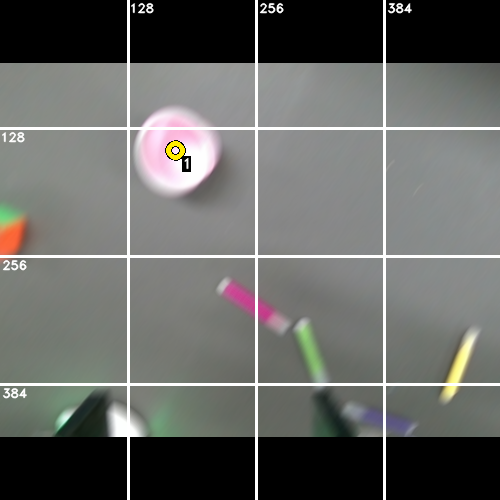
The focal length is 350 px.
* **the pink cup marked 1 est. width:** 0.095 metres
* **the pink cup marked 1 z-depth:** 0.504 metres
